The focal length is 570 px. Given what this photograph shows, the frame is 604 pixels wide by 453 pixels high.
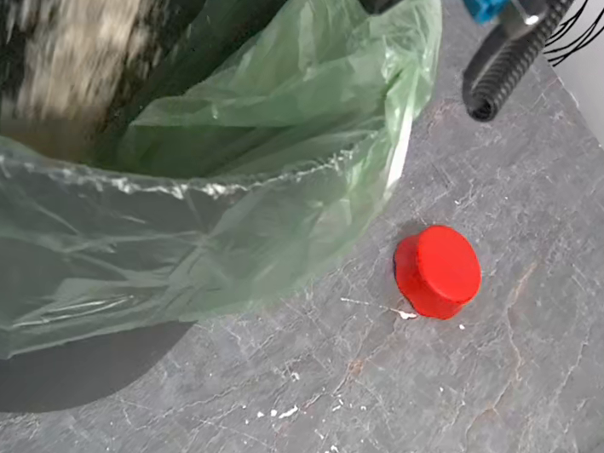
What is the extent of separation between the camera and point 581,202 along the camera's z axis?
61.7 centimetres

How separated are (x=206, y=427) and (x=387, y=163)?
252mm

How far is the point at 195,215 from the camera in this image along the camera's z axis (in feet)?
0.43

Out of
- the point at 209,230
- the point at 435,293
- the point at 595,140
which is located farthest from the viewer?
the point at 595,140

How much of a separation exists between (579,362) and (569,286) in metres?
0.07

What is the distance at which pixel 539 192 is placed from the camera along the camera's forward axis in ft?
1.93

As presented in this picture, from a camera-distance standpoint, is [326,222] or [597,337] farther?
[597,337]

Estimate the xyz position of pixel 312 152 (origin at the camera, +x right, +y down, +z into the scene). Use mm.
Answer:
(4, -18, 148)

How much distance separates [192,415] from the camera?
355 mm

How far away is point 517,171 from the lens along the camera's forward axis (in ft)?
1.93

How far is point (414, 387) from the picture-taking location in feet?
1.40

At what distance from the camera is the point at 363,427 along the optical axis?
396 millimetres

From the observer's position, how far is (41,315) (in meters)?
0.15

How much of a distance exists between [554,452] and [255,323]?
27.1cm

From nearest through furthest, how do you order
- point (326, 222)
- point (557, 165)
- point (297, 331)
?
point (326, 222) < point (297, 331) < point (557, 165)

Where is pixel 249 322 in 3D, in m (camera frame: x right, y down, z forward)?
(-0.032, 0.060, 0.394)

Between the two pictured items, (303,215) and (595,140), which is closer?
(303,215)

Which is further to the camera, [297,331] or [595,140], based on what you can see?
[595,140]

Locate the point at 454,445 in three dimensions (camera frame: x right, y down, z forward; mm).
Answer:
(116, 153, 418)

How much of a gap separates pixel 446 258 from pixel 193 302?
315 millimetres

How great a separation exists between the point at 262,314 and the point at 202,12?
0.655ft

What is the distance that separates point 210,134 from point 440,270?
29.1cm

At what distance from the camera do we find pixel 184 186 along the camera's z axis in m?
0.12
